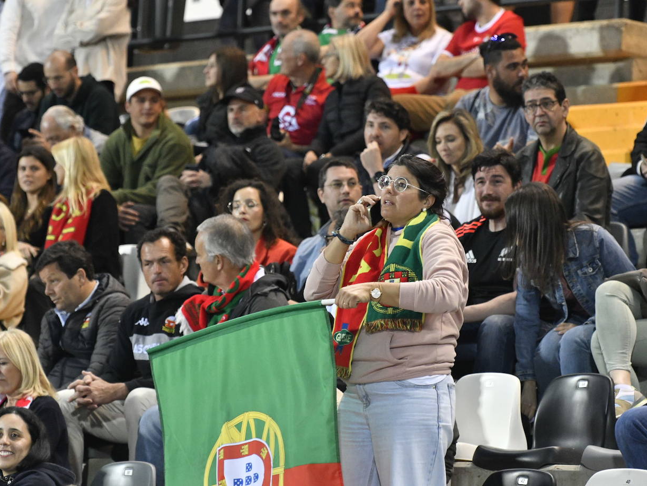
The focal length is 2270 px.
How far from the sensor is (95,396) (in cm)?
1104

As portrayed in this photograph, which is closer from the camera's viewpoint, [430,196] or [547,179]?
[430,196]

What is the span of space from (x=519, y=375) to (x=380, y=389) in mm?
3021

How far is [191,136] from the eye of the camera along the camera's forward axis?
58.8 ft

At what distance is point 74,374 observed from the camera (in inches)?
479

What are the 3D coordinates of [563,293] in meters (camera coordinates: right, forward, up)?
(1.08, 10.20, -0.23)

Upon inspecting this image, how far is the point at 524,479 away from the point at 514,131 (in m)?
5.86

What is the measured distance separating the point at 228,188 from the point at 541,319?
10.5 feet

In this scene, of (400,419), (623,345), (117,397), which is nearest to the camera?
(400,419)

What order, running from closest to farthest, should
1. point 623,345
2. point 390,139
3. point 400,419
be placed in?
point 400,419 → point 623,345 → point 390,139

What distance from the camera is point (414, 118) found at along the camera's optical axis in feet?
50.5

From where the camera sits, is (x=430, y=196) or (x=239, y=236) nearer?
(x=430, y=196)

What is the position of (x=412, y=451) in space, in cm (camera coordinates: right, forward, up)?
(27, 702, -64)

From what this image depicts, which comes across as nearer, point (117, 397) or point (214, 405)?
point (214, 405)

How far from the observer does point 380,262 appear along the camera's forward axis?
24.9 ft

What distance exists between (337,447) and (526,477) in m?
1.22

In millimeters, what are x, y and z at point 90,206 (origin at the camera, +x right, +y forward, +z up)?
(-1452, 14162, 226)

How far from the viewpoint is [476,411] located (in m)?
9.56

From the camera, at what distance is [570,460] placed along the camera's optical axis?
8.73m

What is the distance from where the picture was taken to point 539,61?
17.5 metres

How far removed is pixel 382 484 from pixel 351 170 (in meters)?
5.47

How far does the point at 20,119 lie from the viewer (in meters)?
18.7

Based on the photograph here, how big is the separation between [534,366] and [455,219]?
1847mm
